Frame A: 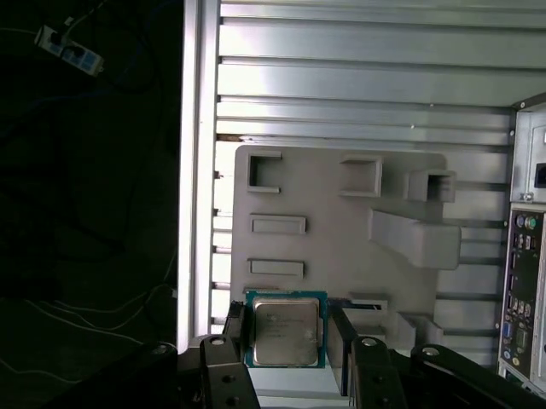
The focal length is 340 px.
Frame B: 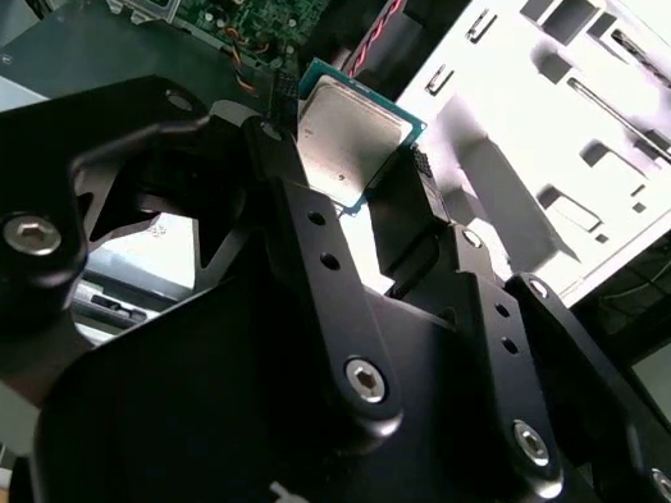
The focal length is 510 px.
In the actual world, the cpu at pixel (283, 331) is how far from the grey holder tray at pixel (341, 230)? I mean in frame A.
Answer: Just about 21.2 centimeters.
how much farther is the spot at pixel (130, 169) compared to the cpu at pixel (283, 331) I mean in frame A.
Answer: The spot at pixel (130, 169) is farther by 104.5 centimeters.
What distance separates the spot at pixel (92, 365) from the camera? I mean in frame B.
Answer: The spot at pixel (92, 365) sits about 6.1 centimeters away.
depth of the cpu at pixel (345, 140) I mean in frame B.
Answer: 15.0 centimeters or so.
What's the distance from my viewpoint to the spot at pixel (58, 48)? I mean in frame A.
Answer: It's 116.2 centimeters away.
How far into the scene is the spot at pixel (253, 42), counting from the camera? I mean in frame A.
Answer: Somewhere near 34.7 centimeters.
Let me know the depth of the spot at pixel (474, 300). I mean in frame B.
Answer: Looks like 10.2 centimeters.
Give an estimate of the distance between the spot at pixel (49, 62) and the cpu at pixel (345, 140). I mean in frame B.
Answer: Straight line: 14.4 centimeters.
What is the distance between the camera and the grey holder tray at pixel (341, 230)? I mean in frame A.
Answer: 35.2 centimeters or so.
